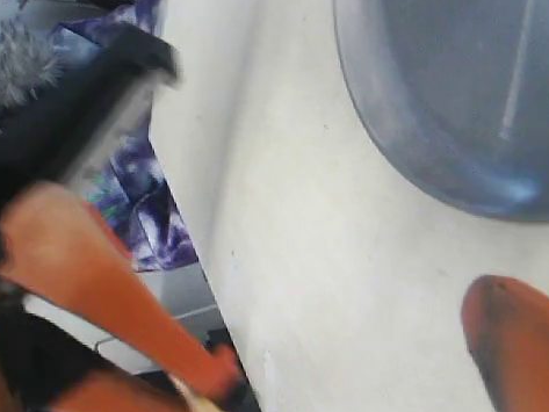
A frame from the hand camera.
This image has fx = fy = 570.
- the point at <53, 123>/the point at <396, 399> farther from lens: The point at <396, 399>
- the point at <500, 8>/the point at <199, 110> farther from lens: The point at <199, 110>
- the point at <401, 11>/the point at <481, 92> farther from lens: The point at <401, 11>
